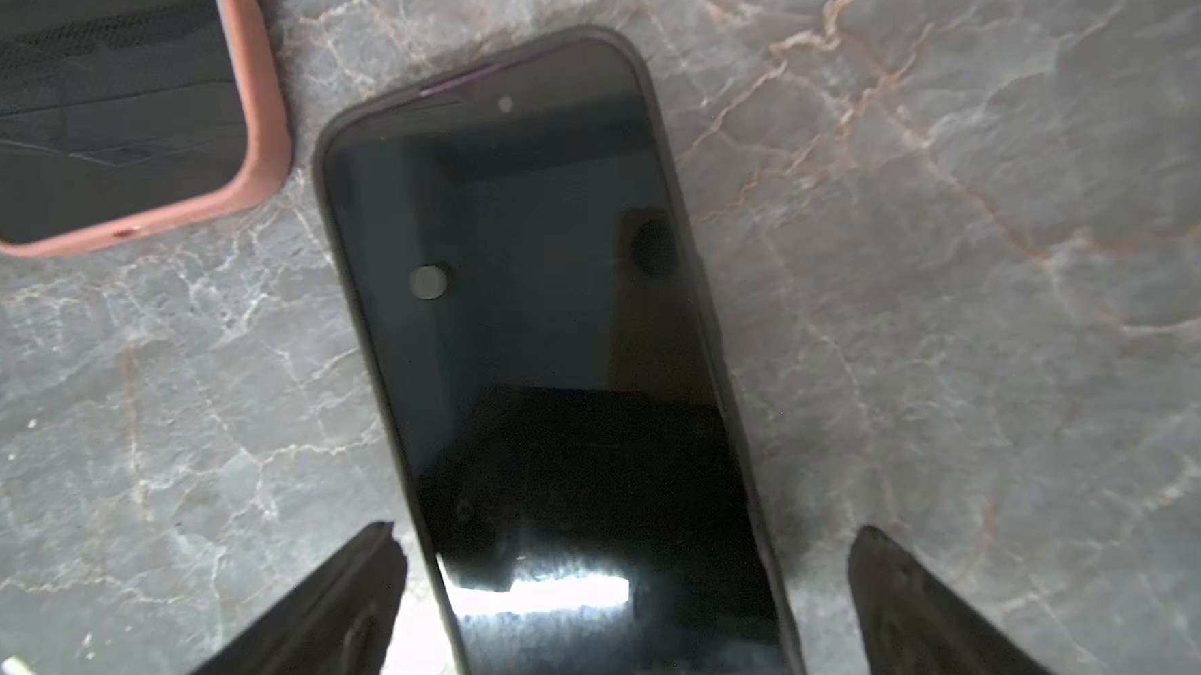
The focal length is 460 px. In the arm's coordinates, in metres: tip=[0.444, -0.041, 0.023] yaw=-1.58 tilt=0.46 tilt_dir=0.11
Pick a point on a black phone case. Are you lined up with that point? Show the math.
Black phone case: pixel (537, 335)
Going straight down, the gripper lands at: (633, 530)
Offset right in the image ≈ -0.021 m
Offset up in the image ≈ 0.040 m
Image right, in the arm's axes = (cos(yaw), sin(yaw)) = (cos(-1.58), sin(-1.58)) = (-0.009, -1.000)
Image up, in the arm's axes = (-sin(yaw), cos(yaw)) = (1.000, -0.009)
Move = offset right × image right + offset up × image up = -0.021 × (-0.009, -1.000) + 0.040 × (1.000, -0.009) = (0.040, 0.021) m
New position = tip + move = (0.444, -0.041) + (0.040, 0.021) = (0.484, -0.020) m
Distance to move = √(0.040² + 0.021²) = 0.045 m
Lined up (within 0.02 m)? 0.045 ≥ 0.02, so no
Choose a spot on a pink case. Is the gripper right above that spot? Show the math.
Pink case: pixel (104, 87)
Going straight down, the gripper lands at: (633, 530)
Offset right in the image ≈ -0.116 m
Offset up in the image ≈ 0.089 m
Image right, in the arm's axes = (cos(yaw), sin(yaw)) = (cos(-1.58), sin(-1.58)) = (-0.009, -1.000)
Image up, in the arm's axes = (-sin(yaw), cos(yaw)) = (1.000, -0.009)
Move = offset right × image right + offset up × image up = -0.116 × (-0.009, -1.000) + 0.089 × (1.000, -0.009) = (0.090, 0.115) m
New position = tip + move = (0.444, -0.041) + (0.090, 0.115) = (0.534, 0.074) m
Distance to move = √(0.090² + 0.115²) = 0.146 m
Lined up (within 0.02 m)? 0.146 ≥ 0.02, so no
